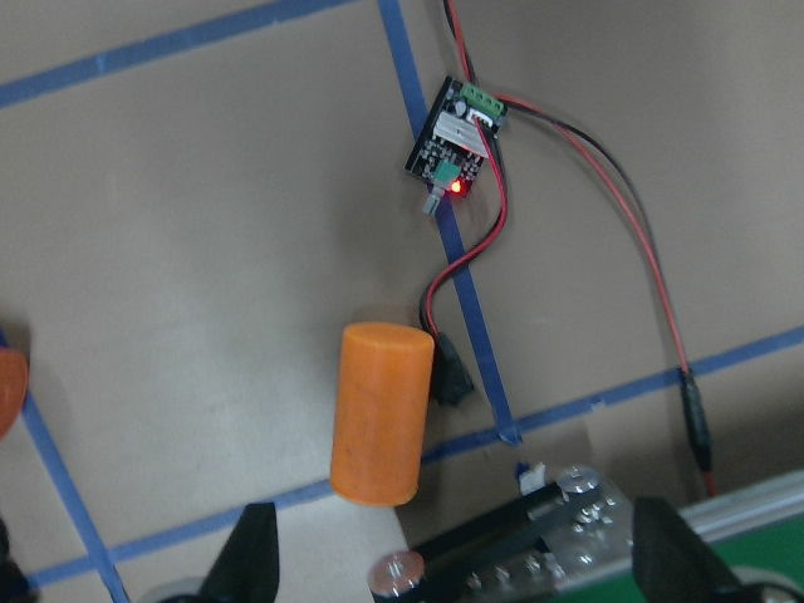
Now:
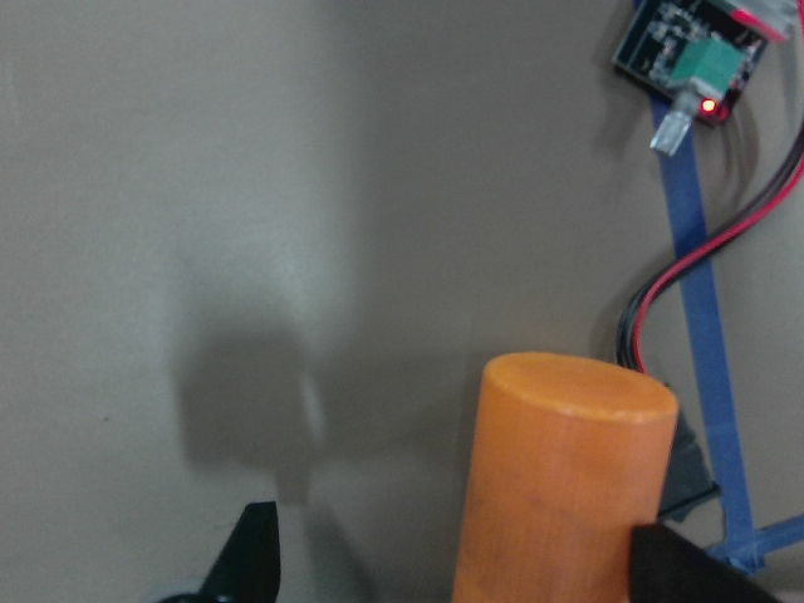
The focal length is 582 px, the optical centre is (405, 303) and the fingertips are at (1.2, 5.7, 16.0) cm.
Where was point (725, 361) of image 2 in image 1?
[482, 322]
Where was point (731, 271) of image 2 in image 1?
[480, 272]
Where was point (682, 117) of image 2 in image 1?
[435, 197]
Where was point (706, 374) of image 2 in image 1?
[473, 330]
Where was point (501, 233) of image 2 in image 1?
[356, 254]
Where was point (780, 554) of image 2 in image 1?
[531, 434]
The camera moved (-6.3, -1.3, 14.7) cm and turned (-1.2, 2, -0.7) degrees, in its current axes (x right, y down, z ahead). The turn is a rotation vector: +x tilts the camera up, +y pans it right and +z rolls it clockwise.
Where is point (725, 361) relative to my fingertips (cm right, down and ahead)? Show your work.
Match in image 1: (482, 322)
Lens distortion: small
Without the rotation = (482, 322) rotated by (1.2, -2, 0.7) degrees = (461, 311)
Shift in x = 461 - 725 = -264 px
Pixels from centre = 461 - 405 = 56 px
Depth = (focal length * move right - pixels from centre * move ahead) / shift = (582 * (-6.3) - 56 * 14.7) / (-264) = (-3666.6 - 823.2) / (-264) = -4489.8 / (-264) = 17.0 cm
Right of the camera = (x - centre x) * depth / focal length = (725 - 405) * 17.0 / 582 = 9.3 cm
Down from the camera = (y - centre y) * depth / focal length = (361 - 303) * 17.0 / 582 = 1.7 cm
Offset = (right, down, depth) - fingertips = (9.3, 1.7, 17.0) - (1.2, 5.7, 16.0) = (8.1, -4.0, 1.0) cm
Between the fingers? no
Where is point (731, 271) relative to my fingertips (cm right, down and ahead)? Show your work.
Match in image 1: (480, 272)
Lens distortion: small
Without the rotation = (480, 272) rotated by (1.2, -2, 0.7) degrees = (460, 261)
Shift in x = 460 - 731 = -271 px
Pixels from centre = 460 - 405 = 55 px
Depth = (focal length * move right - pixels from centre * move ahead) / shift = (582 * (-6.3) - 55 * 14.7) / (-271) = (-3666.6 - 808.5) / (-271) = -4475.1 / (-271) = 16.5 cm
Right of the camera = (x - centre x) * depth / focal length = (731 - 405) * 16.5 / 582 = 9.2 cm
Down from the camera = (y - centre y) * depth / focal length = (271 - 303) * 16.5 / 582 = -0.9 cm
Offset = (right, down, depth) - fingertips = (9.2, -0.9, 16.5) - (1.2, 5.7, 16.0) = (8.0, -6.6, 0.5) cm
Between the fingers? no
